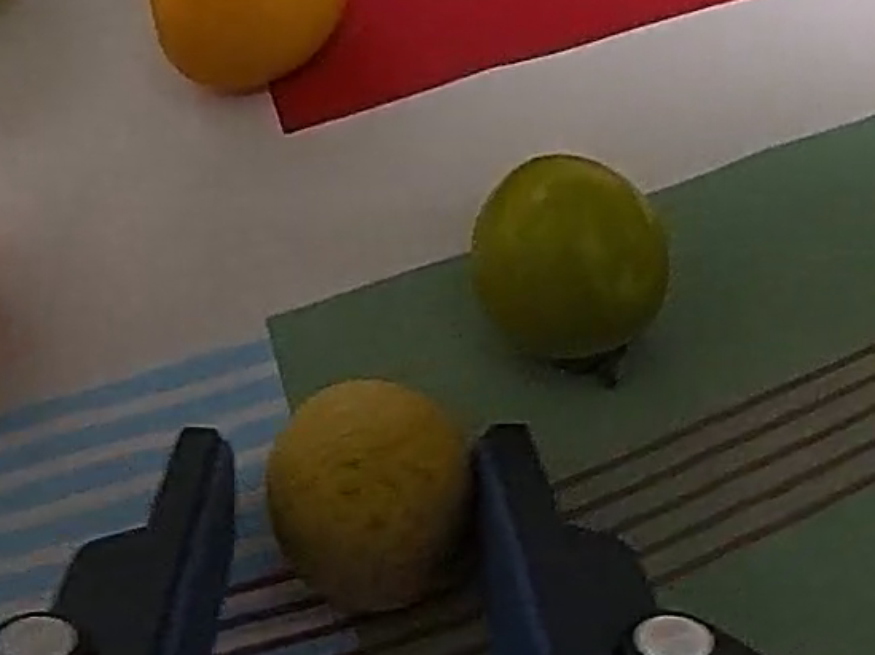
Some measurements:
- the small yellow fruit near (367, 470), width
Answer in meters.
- Approximately 0.024 m
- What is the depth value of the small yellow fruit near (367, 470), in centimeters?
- Approximately 10.9 cm
